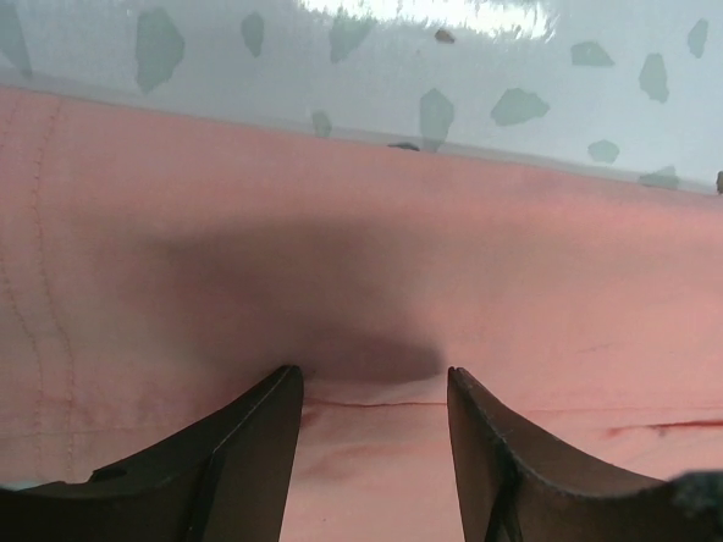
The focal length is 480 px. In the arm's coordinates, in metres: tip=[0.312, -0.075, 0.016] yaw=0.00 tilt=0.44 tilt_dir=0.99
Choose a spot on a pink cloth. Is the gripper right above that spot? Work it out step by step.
Pink cloth: at (186, 255)
Going straight down, the gripper lands at: (367, 362)
Error right in the image ~ -0.048 m
Error up in the image ~ 0.042 m
Image right, in the arm's axes = (cos(yaw), sin(yaw)) = (cos(0.00), sin(0.00)) = (1.000, 0.000)
Image up, in the arm's axes = (-sin(yaw), cos(yaw)) = (0.000, 1.000)
Move = error right * image right + error up * image up = -0.048 * (1.000, 0.000) + 0.042 * (0.000, 1.000) = (-0.048, 0.042) m
New position = tip + move = (0.312, -0.075) + (-0.048, 0.042) = (0.264, -0.033) m
Distance to move = sqrt((-0.048)**2 + 0.042**2) = 0.064 m
Lined up (within 0.02 m)? 0.064 >= 0.02, so no
